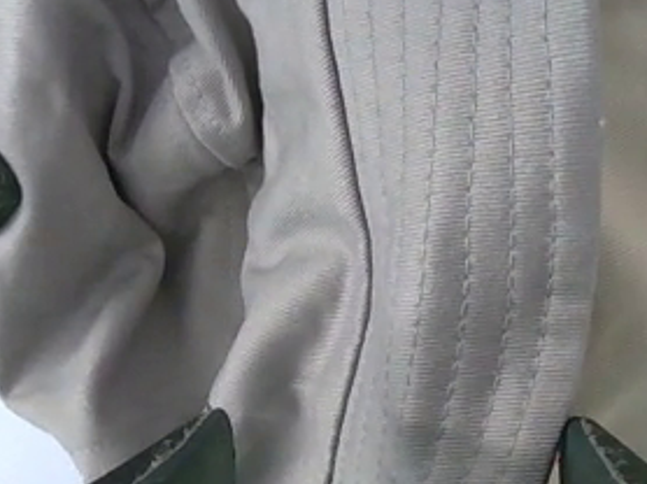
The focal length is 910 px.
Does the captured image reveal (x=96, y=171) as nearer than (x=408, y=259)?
No

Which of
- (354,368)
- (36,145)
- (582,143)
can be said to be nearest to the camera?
(582,143)

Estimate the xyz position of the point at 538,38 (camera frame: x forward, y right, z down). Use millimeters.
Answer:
(126, 30, -28)

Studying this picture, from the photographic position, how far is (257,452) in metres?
0.165

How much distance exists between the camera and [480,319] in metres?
0.133

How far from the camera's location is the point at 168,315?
0.214 m

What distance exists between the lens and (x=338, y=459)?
0.154 m

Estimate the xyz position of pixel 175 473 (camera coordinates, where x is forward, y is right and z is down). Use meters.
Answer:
(0.117, -0.019, 0.030)

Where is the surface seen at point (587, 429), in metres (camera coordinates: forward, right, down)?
(0.129, 0.039, 0.028)

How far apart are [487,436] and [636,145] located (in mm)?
55

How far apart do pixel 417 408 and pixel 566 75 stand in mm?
54

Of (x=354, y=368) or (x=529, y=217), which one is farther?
(x=354, y=368)

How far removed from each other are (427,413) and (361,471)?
19mm

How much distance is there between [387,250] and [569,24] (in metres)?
0.043

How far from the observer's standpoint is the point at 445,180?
13.2 centimetres

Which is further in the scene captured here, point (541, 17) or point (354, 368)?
point (354, 368)

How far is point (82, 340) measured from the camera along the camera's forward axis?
20.9cm

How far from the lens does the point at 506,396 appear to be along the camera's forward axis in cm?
13.6

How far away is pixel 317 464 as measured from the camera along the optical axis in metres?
0.156

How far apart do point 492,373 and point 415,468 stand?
0.021 m

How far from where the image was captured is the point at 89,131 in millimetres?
204

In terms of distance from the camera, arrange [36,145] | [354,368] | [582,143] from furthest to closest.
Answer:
[36,145] > [354,368] > [582,143]

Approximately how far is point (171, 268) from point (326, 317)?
6.9 centimetres
